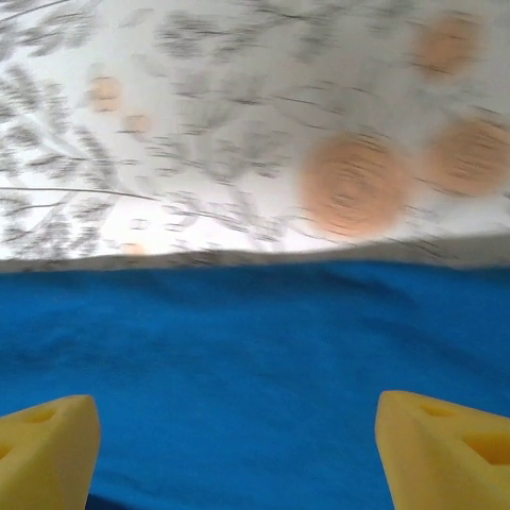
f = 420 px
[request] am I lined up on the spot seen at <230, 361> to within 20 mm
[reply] No
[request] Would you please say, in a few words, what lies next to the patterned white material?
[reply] A plain blue cloth
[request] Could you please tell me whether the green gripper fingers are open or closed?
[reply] The gripper fingers are actually yellow rather than green, and they are open.
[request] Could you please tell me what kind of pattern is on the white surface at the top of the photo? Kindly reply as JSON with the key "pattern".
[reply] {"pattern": "floral"}
